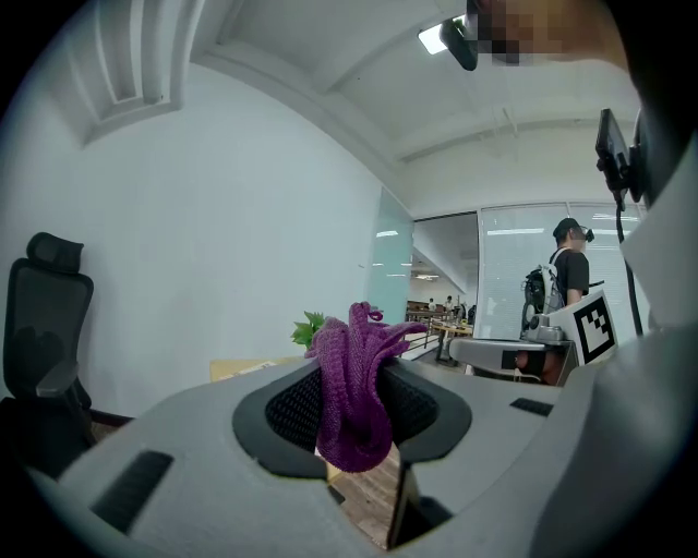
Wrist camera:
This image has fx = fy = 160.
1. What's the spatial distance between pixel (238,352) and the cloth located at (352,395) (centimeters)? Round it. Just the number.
108
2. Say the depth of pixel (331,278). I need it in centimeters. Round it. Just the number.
131
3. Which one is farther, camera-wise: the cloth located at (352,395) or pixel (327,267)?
pixel (327,267)
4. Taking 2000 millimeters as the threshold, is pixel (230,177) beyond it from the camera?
no
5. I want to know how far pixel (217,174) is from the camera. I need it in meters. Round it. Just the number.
0.72
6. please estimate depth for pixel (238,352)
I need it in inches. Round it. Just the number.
33
